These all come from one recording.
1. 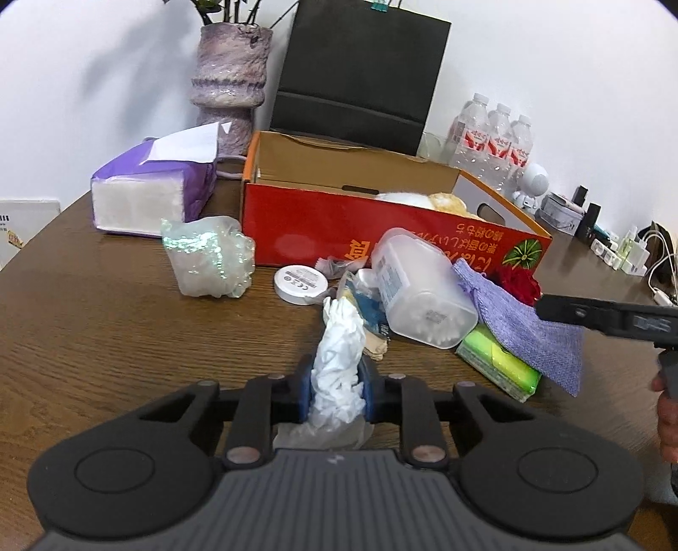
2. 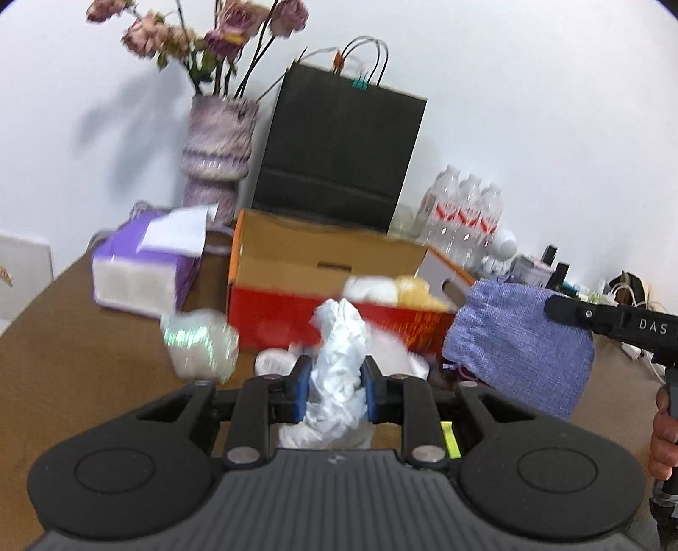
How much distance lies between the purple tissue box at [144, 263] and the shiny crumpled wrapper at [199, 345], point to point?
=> 11.4 centimetres
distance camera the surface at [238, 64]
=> 50.0 centimetres
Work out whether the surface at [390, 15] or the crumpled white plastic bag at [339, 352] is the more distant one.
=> the surface at [390, 15]
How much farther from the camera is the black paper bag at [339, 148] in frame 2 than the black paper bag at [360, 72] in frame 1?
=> 8.8 centimetres
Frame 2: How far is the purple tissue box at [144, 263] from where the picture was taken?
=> 26.0 centimetres
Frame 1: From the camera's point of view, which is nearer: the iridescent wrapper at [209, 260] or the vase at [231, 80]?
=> the iridescent wrapper
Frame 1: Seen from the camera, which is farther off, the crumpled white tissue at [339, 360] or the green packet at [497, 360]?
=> the green packet
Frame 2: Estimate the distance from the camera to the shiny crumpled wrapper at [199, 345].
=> 21.5 centimetres
